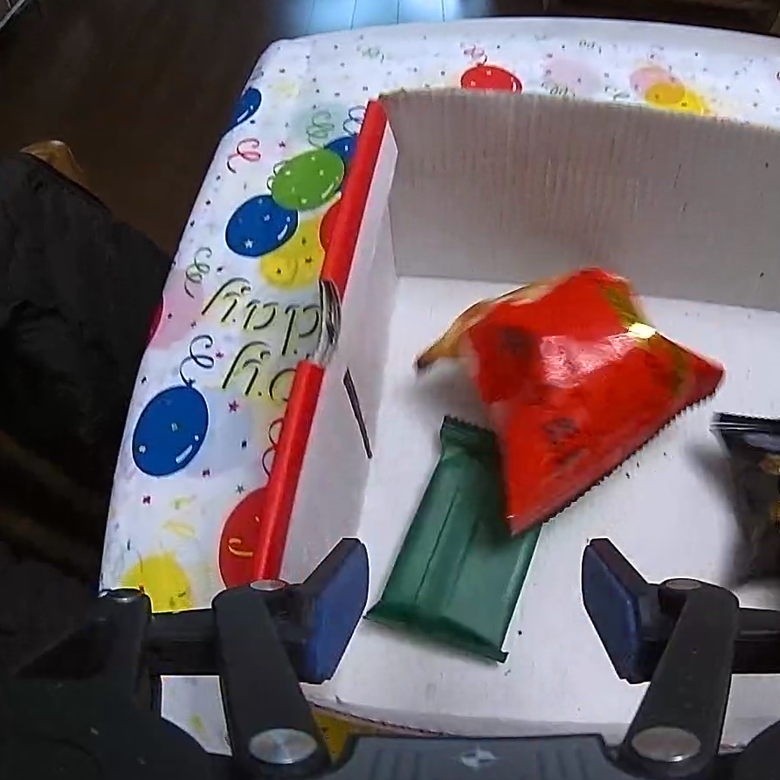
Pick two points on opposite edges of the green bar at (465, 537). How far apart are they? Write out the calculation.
Actual span ~ 4.8 cm
Opposite edges: (412, 518), (531, 562)
Span in the image = sqrt((531 - 412)**2 + (562 - 518)**2) = 127 px
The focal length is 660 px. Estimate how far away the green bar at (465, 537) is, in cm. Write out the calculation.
Depth = focal length * actual span / span in the image = 660 * 4.8 / 127 = 24.9 cm
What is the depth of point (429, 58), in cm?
42.0
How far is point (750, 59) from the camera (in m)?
0.44
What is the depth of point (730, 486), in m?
0.27
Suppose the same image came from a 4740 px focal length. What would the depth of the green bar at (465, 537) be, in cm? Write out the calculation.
Depth = focal length * actual span / span in the image = 4740 * 4.8 / 127 = 179.1 cm
